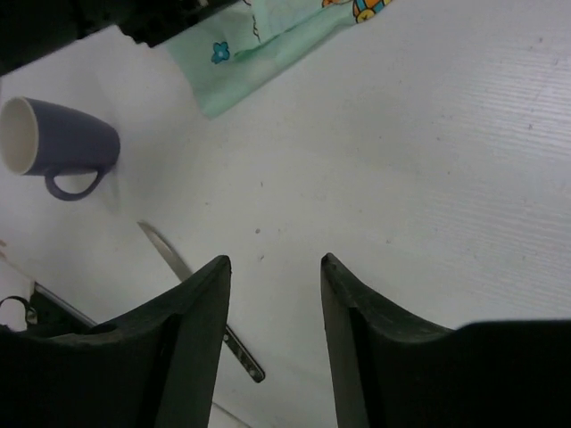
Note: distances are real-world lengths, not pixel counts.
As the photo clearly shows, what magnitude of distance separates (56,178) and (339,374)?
0.546m

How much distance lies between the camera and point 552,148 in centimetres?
23.7

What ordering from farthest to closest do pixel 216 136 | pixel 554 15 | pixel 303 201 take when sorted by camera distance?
1. pixel 216 136
2. pixel 303 201
3. pixel 554 15

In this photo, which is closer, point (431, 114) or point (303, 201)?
point (431, 114)

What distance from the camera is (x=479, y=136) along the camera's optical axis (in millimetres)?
257

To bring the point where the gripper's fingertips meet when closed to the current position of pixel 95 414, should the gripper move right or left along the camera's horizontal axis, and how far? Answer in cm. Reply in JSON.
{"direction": "left", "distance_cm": 2.4}

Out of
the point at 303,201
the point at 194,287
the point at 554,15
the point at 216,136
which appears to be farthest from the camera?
the point at 216,136

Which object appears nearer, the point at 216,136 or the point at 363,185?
the point at 363,185

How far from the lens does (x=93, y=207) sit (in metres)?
0.473

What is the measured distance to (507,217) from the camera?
9.93 inches

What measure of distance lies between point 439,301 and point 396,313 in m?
0.218

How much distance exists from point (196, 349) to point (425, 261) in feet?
0.747

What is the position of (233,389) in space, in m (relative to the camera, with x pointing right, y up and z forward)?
(-0.058, -0.187, 0.379)

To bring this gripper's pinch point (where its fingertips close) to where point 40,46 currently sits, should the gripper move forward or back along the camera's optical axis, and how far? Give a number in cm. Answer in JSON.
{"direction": "forward", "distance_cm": 3.8}

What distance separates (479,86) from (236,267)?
0.268 m

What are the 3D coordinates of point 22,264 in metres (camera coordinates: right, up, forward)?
(-0.429, -0.078, 0.566)

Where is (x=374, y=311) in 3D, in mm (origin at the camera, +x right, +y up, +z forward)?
(21, -23, 86)

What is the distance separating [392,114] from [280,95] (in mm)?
107

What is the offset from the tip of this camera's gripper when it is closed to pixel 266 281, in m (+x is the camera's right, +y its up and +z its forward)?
(-0.016, -0.045, 0.203)

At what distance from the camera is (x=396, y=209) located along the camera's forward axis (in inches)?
11.36

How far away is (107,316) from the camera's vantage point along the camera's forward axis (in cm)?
47.1

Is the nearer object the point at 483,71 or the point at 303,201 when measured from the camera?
the point at 483,71

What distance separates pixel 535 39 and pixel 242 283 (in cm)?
31.5

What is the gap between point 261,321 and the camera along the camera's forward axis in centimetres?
35.7

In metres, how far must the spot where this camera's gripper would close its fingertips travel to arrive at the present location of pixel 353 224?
0.170

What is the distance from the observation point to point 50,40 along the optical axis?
0.189 m

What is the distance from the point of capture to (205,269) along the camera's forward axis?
0.122 m
